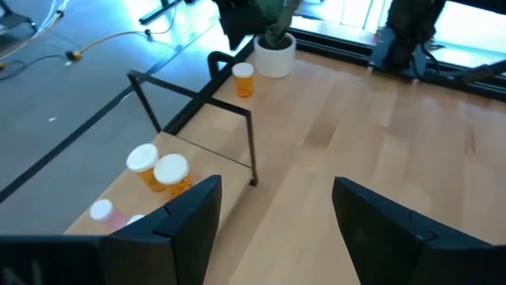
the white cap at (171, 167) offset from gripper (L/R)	12.6 cm to the left
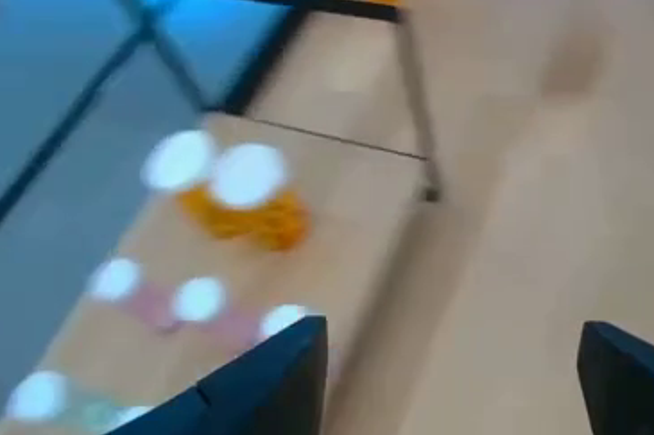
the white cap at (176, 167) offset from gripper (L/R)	15.3 cm to the left
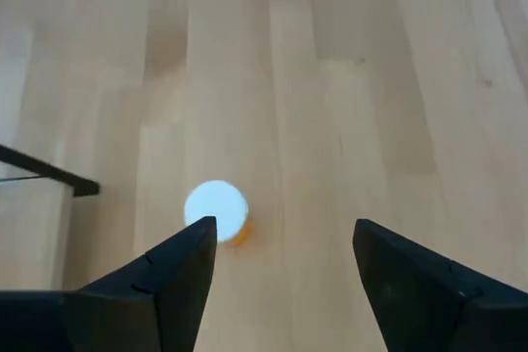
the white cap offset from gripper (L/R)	4.2 cm to the left
